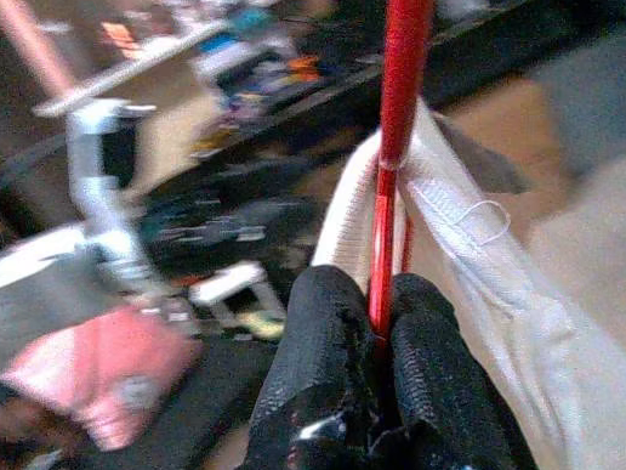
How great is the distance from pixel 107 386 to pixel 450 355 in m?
0.979

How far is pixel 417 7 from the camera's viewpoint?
0.066 metres

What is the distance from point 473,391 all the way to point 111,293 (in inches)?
11.58

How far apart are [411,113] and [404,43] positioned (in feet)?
0.045

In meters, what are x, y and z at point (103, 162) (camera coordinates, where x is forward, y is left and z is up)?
(0.290, 0.122, 0.042)

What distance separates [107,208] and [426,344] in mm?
267

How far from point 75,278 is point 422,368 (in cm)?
28.6

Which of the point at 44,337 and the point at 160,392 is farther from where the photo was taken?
the point at 160,392

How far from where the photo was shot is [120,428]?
0.923 metres

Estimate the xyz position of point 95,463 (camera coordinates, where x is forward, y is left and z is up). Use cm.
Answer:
(91.9, 40.9, -42.9)

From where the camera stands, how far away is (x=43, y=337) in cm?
30.9

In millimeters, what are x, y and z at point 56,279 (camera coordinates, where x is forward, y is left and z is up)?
(300, 155, -27)

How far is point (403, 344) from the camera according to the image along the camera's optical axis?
7.2cm

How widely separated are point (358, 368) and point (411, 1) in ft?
0.162

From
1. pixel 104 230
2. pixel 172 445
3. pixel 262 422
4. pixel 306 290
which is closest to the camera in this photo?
pixel 262 422

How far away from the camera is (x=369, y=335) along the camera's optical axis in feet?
0.241

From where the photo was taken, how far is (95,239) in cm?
30.1

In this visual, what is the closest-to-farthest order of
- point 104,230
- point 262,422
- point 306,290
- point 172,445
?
point 262,422 → point 306,290 → point 104,230 → point 172,445

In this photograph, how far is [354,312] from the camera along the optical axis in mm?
77

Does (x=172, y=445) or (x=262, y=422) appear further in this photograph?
(x=172, y=445)

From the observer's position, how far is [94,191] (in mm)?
294

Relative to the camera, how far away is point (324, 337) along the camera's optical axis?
0.226 ft
